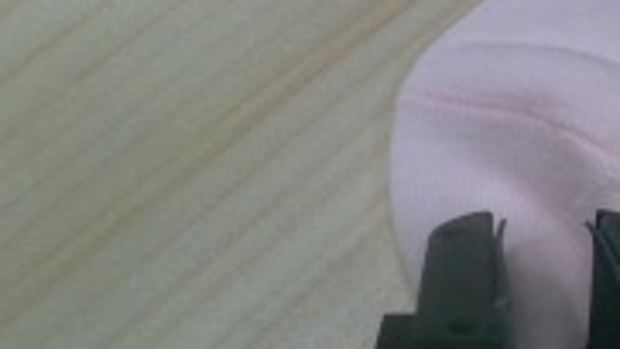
distance from camera to the surface at [518, 124]? Measure in mm. About 106 mm.
I'm trying to tell which is farther from the camera, the surface at [234, 63] or the surface at [498, 265]. The surface at [234, 63].
For the log: distance between the surface at [518, 124] and the surface at [11, 83]? Measure in mm. About 87 mm.
quick q: the surface at [190, 5] farther from cam than the surface at [101, 340]? (yes/no) Yes.
What is the depth value of the surface at [566, 282]? Measure in mm. About 92 mm.
Please report the distance between the lens and the surface at [11, 83]. Measure in mm. About 142 mm.
What distance separates the surface at [101, 340] from the surface at [566, 282]? Measure in mm. About 70 mm.
